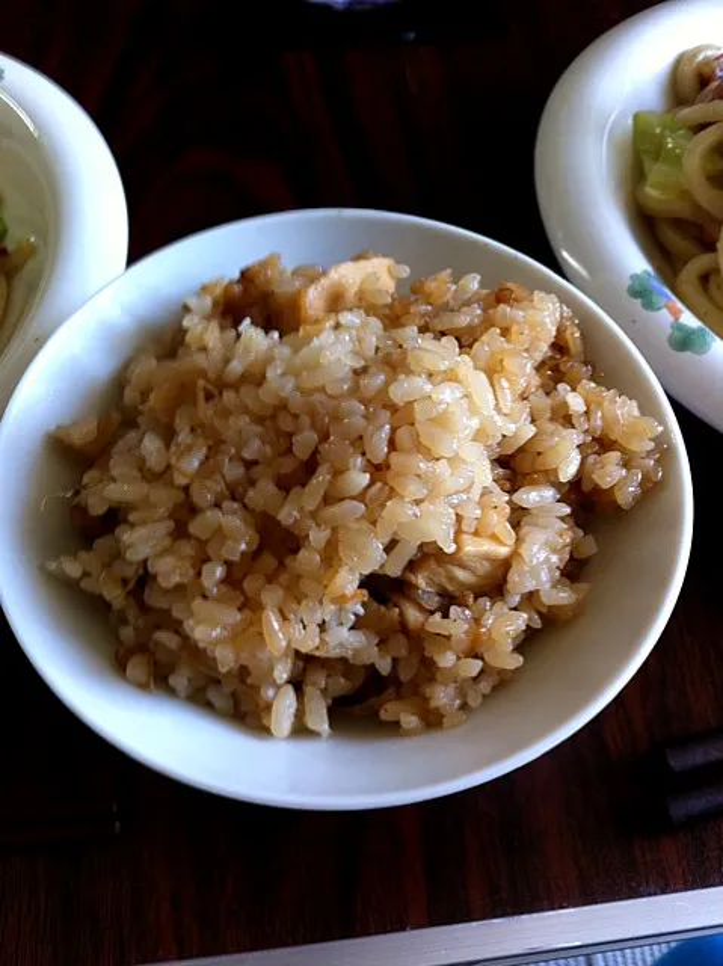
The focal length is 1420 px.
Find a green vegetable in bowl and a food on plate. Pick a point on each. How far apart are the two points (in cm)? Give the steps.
Green vegetable in bowl: pixel (661, 151), depth ≈ 30.3 cm
Food on plate: pixel (347, 491), depth ≈ 22.3 cm
Gap across the image ≈ 9.8 cm
Depth gap = 30.3 − 22.3 = 8.0 cm
Distance = √(gap across the image² + depth gap²) = √(9.8² + 8.0²) = 12.7 cm
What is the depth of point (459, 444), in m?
0.225
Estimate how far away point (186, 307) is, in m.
0.255
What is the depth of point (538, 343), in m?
0.241
